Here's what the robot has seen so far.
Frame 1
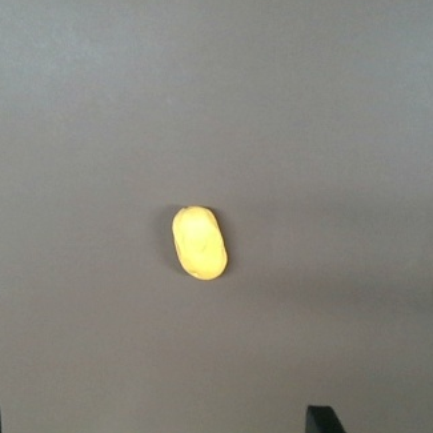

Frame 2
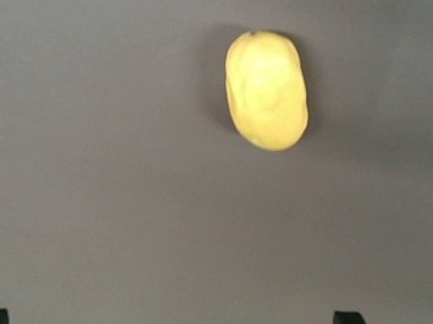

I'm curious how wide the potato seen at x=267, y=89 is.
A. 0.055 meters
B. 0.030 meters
A. 0.055 meters
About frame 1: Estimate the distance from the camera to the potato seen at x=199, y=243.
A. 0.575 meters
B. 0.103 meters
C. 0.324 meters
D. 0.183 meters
A. 0.575 meters
